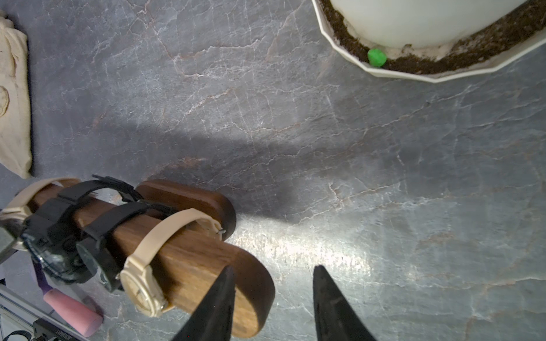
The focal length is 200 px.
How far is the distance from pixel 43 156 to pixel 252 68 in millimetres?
398

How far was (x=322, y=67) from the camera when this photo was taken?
15.5 cm

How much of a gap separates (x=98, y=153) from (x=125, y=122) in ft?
0.237

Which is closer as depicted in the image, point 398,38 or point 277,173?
point 398,38

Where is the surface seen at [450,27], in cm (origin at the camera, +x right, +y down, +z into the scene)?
(8.3, -6.3, 9.1)

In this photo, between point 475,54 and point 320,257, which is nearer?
point 475,54

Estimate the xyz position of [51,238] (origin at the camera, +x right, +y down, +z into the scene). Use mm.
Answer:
(-158, 45, 139)

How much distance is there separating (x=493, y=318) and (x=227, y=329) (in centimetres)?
18.0

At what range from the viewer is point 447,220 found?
13.8cm

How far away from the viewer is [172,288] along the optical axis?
0.401ft

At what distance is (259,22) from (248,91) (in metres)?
0.054

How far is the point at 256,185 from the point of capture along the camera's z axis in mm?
188

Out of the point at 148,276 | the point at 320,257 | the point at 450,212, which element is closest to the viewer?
the point at 148,276

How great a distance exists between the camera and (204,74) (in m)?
0.193

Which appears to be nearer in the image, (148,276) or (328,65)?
(148,276)

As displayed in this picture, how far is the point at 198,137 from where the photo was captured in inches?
8.09

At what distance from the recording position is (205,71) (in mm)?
193

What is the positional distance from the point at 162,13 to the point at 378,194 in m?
0.267

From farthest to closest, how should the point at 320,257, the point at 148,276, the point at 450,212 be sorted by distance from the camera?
the point at 320,257 > the point at 450,212 > the point at 148,276

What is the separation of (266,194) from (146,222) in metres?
0.097

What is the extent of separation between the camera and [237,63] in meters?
0.180

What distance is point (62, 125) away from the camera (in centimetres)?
29.4

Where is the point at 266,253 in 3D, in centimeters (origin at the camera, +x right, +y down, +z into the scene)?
(-0.6, 7.5, 19.3)
